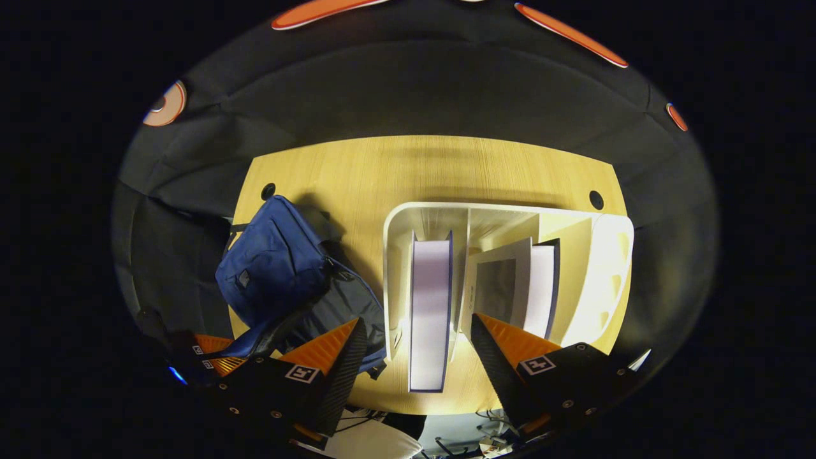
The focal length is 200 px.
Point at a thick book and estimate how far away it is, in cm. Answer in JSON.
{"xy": [428, 300], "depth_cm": 14.7}
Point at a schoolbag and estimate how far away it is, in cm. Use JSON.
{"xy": [274, 261], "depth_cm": 30.8}
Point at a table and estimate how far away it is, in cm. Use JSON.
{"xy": [414, 166], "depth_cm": 40.7}
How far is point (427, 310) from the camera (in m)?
0.145
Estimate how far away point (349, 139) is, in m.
0.425
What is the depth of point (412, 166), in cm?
40.7
